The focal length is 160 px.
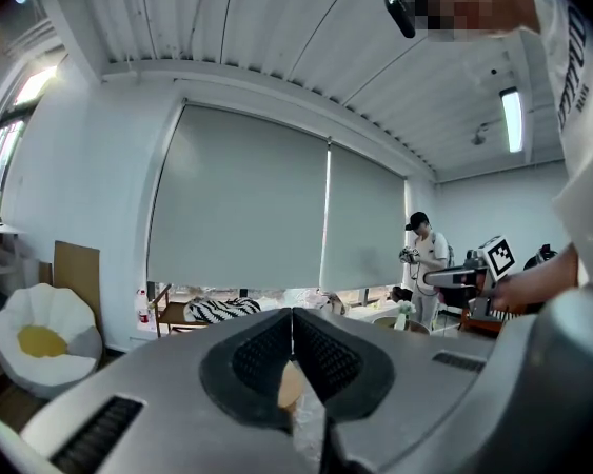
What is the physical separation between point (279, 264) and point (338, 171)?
1.34m

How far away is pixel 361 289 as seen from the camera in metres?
2.03

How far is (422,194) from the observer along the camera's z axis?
97.70 inches

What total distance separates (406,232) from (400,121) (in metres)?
1.77

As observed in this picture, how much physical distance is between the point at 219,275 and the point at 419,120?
2981 millimetres

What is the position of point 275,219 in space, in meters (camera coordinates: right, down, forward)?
(-0.208, -0.171, 1.556)

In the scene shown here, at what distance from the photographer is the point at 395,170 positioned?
2.35 m

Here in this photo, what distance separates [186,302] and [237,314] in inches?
19.58

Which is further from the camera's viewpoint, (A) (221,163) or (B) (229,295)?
(B) (229,295)

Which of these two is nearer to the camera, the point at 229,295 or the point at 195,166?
the point at 195,166

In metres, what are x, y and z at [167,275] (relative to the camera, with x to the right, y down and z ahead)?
(-1.128, 0.347, 1.160)

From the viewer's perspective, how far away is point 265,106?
1.37m

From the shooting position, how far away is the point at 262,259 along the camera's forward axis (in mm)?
1509

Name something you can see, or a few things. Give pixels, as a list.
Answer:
- table (290, 382)

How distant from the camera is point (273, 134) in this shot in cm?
153.3

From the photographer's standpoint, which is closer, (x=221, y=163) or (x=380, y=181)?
(x=221, y=163)

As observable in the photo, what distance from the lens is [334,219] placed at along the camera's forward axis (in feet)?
6.04

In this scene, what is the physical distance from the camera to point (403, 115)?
59.06 inches
